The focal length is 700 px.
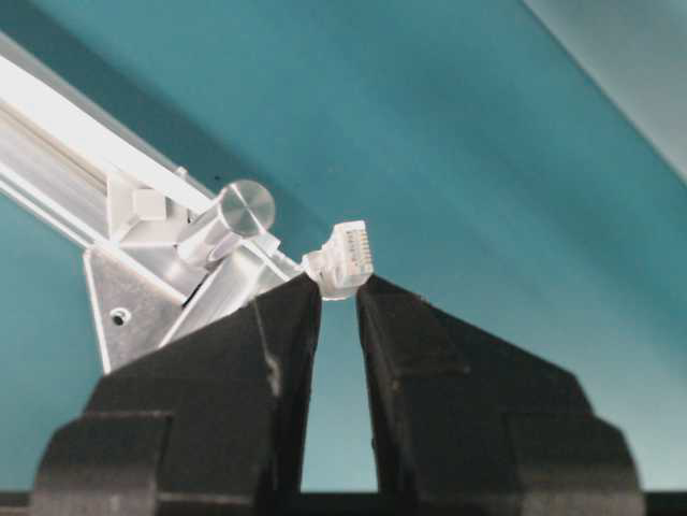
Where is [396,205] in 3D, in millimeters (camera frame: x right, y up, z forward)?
(20, 22, 243)

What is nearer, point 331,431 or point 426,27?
point 331,431

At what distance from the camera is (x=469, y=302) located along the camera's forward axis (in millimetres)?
248

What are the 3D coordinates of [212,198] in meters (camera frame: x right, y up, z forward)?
(-0.034, 0.019, 0.186)

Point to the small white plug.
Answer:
(341, 261)

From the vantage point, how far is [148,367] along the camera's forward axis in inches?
3.54

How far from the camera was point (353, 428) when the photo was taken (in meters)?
0.226

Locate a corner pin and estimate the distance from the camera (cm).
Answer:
[228, 220], 14.1 cm

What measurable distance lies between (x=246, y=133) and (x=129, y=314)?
0.075 metres

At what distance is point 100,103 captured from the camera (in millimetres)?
212

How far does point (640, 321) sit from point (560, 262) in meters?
0.042

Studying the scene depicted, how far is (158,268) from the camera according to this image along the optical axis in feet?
0.609

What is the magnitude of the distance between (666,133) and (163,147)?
203mm

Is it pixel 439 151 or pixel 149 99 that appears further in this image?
pixel 439 151

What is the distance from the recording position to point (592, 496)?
2.76 inches

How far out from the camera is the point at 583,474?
72mm

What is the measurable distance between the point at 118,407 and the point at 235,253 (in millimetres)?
114

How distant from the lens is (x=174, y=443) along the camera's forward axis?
0.246 feet

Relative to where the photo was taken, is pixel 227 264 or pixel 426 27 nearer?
pixel 227 264
